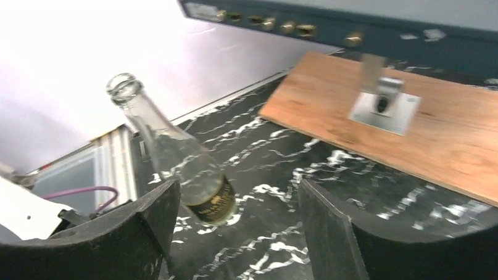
Query: how far to the wine bottle from the fingertips
Use a full sentence.
Result: The straight-line distance between the gripper tips and the wine bottle is 0.202 m.
Query: Let me know the depth of the brown label. Use a full sentence.
Result: The camera is separated from the brown label by 0.407 m.
Query: Which direction and how far sideways to align the fingertips with the brown label? Use a full sentence.
Result: The sideways correction needed to align the end effector with the brown label is 0.043 m to the left.
